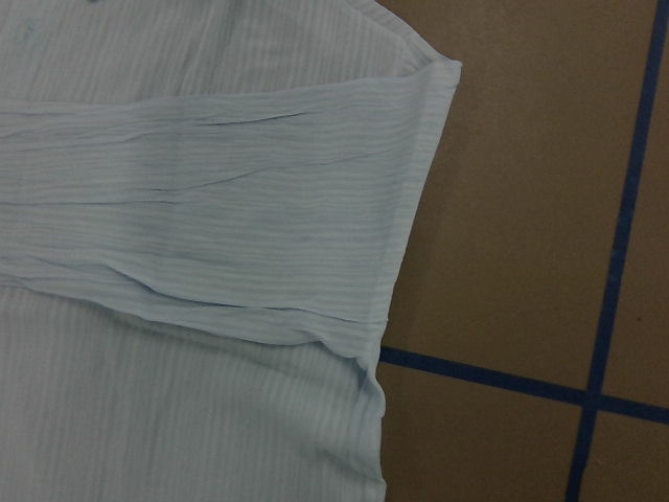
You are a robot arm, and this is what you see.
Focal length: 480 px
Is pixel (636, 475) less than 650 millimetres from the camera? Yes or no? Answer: Yes.
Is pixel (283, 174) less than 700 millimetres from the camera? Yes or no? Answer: Yes.
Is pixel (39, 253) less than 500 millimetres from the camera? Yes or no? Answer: Yes.
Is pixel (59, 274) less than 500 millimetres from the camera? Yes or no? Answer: Yes.
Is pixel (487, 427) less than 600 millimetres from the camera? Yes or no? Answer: Yes.
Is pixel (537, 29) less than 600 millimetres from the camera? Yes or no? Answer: Yes.
